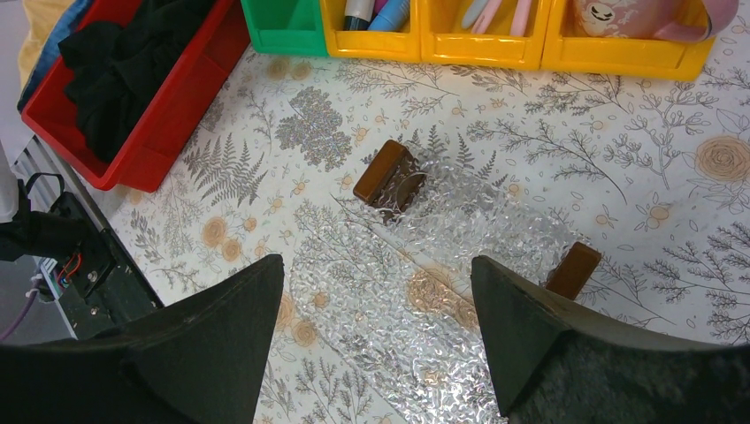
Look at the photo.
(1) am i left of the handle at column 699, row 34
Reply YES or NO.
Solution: YES
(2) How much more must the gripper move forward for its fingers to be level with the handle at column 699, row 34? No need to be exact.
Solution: 21 centimeters
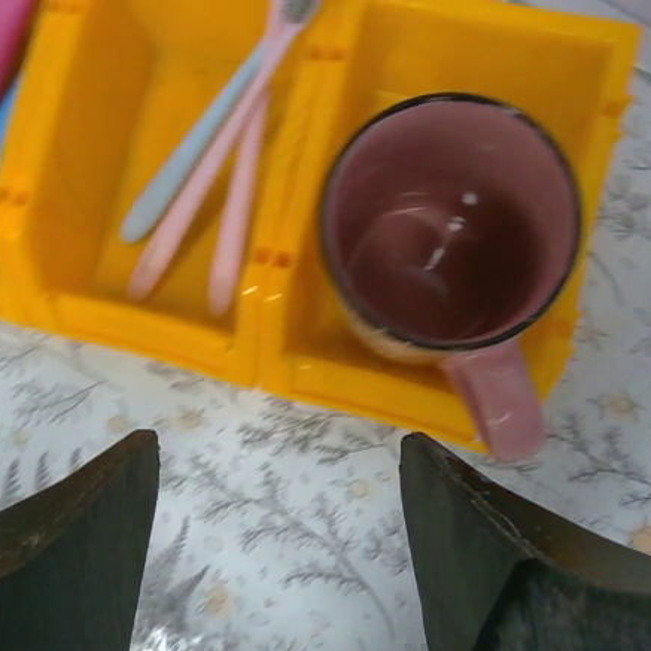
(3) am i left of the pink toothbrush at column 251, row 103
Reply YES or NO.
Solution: NO
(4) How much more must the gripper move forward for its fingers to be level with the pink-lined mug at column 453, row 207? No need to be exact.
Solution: 16 centimeters
